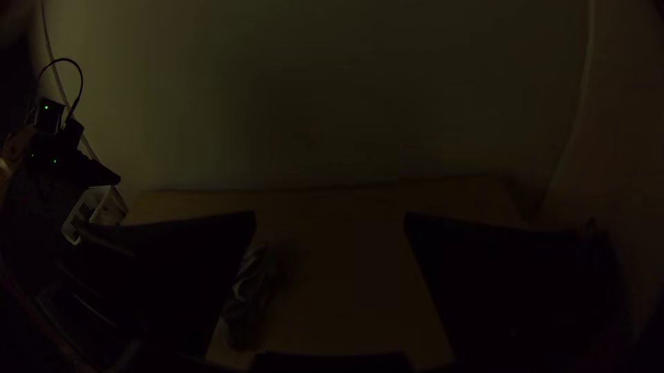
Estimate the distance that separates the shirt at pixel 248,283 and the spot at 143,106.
about 21.8 inches
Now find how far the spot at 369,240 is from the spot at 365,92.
about 11.0 inches
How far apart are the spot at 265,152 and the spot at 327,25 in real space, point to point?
about 12.8 inches
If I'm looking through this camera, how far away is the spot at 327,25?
about 14.5 inches
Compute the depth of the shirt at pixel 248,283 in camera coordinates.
about 14.3 inches
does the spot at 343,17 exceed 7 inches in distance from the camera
yes
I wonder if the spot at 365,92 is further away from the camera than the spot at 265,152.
no
